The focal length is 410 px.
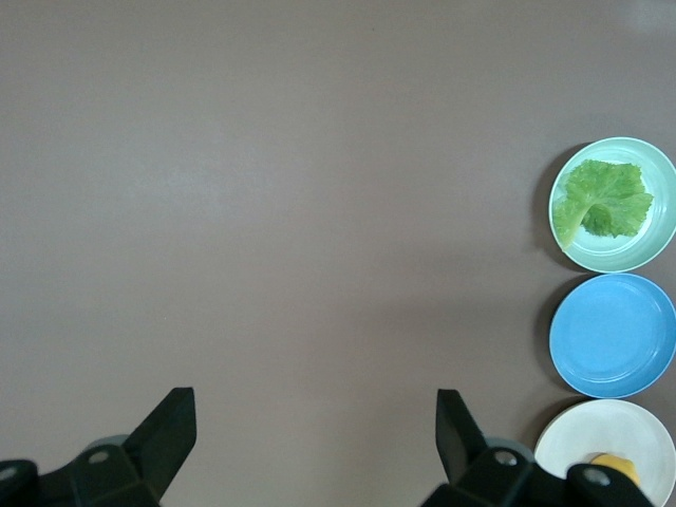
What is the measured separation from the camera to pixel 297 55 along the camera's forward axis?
0.59 meters

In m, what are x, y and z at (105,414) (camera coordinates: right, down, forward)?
(-0.378, 0.251, 0.649)

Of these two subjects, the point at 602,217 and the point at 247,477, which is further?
the point at 247,477

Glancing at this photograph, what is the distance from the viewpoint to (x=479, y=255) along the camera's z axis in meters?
0.63

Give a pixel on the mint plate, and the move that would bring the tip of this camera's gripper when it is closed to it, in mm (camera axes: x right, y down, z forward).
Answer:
(634, 254), offset (454, -68, 450)

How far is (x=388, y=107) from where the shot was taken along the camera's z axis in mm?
599

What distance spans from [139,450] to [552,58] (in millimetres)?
697

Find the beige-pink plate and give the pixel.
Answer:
[622,429]

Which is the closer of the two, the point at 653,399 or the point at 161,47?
the point at 161,47

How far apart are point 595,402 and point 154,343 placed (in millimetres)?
696

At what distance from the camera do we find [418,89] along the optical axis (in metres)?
0.60

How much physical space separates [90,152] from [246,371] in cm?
40.4

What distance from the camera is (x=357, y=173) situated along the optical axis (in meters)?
0.61

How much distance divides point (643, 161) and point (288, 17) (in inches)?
22.01

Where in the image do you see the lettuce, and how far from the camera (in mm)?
(602, 201), 599 mm

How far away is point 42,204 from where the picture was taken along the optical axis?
0.61 meters

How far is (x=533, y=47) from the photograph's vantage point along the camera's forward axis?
59.2 centimetres

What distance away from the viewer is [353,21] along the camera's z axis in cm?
58.5

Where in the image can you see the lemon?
(614,463)

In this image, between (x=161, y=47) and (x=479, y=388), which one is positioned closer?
(x=161, y=47)

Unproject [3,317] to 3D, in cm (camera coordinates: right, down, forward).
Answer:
(-52.3, 9.2, 62.9)
